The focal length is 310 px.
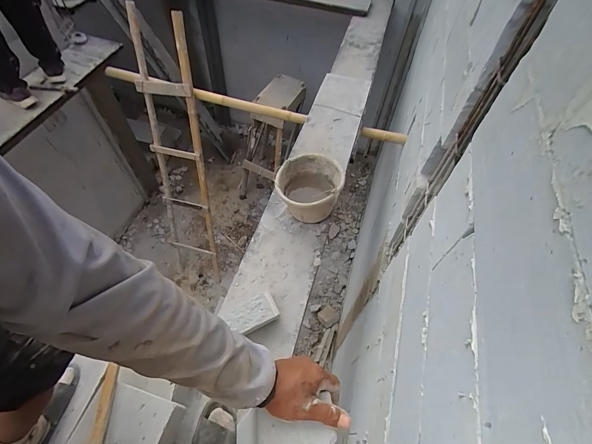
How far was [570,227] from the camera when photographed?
32.7 centimetres

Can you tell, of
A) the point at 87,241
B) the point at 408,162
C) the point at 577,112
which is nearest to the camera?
the point at 87,241

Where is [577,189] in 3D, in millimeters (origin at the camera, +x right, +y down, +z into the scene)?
(305, -36, 329)

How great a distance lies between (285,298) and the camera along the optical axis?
3.851ft

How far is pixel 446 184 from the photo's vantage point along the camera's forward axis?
0.81 m

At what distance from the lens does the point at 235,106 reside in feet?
6.96

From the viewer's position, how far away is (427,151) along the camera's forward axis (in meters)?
1.18

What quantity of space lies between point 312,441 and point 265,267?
0.88m

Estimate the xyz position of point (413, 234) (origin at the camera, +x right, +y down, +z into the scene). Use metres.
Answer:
(0.382, 0.039, 0.997)

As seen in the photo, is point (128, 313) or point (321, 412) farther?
point (321, 412)

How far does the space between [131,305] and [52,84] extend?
7.777 feet

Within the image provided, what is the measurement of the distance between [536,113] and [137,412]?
3.315ft

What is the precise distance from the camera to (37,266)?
21.6cm

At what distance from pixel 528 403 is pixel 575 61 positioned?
0.42 m

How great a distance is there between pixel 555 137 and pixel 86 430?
1.04m

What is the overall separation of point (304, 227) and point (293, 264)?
18.8cm

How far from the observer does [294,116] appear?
2.00 m

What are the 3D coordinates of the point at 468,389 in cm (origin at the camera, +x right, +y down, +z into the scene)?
(24.6, 23.9, 44.0)

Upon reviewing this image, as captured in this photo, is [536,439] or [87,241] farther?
[536,439]

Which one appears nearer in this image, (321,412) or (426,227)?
(321,412)

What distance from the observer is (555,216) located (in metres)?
0.35

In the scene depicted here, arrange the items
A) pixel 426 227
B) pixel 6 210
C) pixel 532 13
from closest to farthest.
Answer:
pixel 6 210 → pixel 532 13 → pixel 426 227

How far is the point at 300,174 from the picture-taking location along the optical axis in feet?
4.60
